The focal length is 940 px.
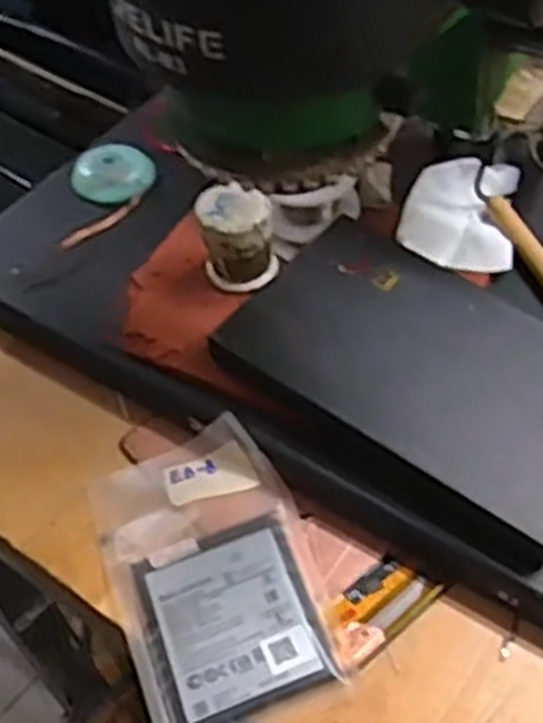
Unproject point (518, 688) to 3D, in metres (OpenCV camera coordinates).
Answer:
(0.097, 0.129, 0.359)

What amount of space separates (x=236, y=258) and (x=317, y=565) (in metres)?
0.15

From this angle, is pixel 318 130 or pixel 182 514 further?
pixel 182 514

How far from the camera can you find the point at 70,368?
0.49 metres

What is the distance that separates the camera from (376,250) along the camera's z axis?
45.8 cm

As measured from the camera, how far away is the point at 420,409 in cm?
40.0

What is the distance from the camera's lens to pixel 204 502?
42.2 cm

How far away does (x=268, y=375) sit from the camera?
16.38 inches

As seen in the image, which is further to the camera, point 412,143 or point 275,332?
point 412,143

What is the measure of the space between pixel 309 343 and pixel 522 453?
10.7 cm

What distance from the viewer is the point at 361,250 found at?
1.500 ft

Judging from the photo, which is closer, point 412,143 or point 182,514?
point 182,514

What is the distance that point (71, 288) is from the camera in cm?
48.8

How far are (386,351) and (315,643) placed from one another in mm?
131

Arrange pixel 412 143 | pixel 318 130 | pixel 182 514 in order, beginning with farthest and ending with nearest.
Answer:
pixel 412 143, pixel 182 514, pixel 318 130

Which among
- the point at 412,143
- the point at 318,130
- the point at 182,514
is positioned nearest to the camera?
the point at 318,130

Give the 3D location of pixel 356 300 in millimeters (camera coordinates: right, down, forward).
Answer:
(40, -28, 439)

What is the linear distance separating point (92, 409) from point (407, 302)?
160 mm

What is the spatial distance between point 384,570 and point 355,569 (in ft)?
0.04

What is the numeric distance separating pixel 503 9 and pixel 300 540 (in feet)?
0.74

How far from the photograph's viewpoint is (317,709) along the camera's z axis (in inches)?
14.28

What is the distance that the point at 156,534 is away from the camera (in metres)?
0.41

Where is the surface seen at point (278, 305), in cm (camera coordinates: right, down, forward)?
(0.4, -2.6, 43.8)
